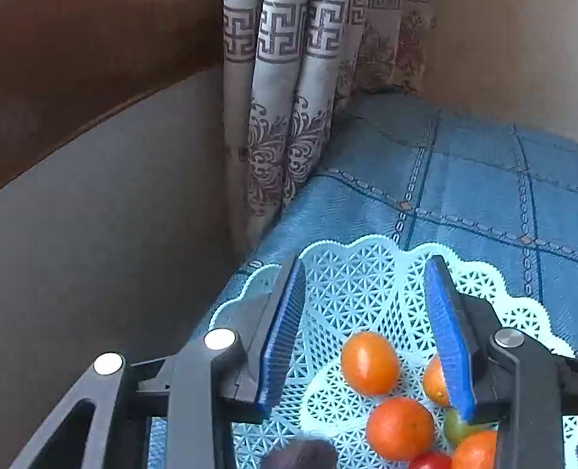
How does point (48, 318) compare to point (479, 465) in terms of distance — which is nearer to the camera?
point (479, 465)

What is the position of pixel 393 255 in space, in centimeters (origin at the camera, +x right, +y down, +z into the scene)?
(7.0, 1.5, 25.3)

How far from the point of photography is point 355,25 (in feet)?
1.324

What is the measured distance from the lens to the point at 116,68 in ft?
0.802

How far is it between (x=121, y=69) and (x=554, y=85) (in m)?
1.186

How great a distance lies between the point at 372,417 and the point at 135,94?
10.86 inches

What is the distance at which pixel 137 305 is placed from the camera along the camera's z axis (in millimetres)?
346

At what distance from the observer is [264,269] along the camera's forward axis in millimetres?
229

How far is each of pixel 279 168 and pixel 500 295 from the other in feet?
0.722

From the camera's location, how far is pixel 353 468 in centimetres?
19.2

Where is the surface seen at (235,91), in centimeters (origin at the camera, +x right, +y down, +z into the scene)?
(-5.0, -12.4, 32.2)

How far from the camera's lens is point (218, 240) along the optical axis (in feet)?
1.452

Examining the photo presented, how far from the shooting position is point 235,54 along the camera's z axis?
29.8cm

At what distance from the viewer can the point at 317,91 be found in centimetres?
30.1

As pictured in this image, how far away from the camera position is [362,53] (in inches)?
21.90

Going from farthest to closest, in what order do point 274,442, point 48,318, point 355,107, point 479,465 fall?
point 355,107
point 48,318
point 274,442
point 479,465

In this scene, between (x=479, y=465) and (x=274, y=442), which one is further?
(x=274, y=442)

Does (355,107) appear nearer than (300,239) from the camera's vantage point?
No

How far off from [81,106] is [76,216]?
80mm

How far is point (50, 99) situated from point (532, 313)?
339 mm

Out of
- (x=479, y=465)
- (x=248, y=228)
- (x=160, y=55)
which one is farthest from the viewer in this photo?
(x=248, y=228)

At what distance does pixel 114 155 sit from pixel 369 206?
227mm

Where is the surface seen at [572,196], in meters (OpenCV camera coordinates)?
(0.335, -0.034, 0.367)
